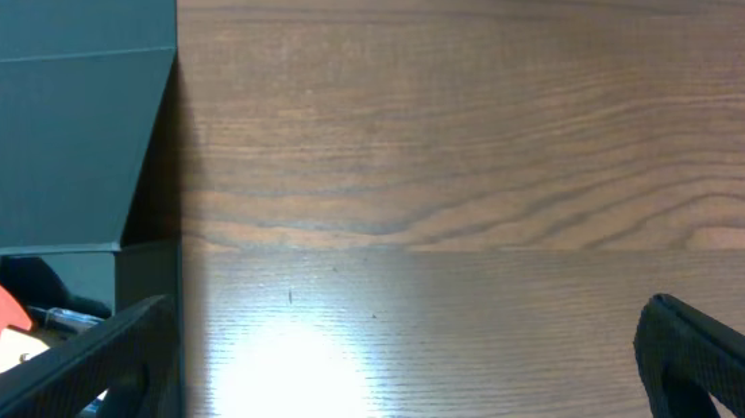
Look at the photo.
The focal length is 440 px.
Input: Looking down from my wrist, is the lid at (70, 35) off to my left?
Output: yep
Input: In the wrist cam view, is the lid at (70, 35) up or down from where the gripper points, and by how much?
Output: 2.2cm up
Input: How far must I push the gripper forward so the fingertips line up with the lid at (70, 35)?
Output: 33.3cm
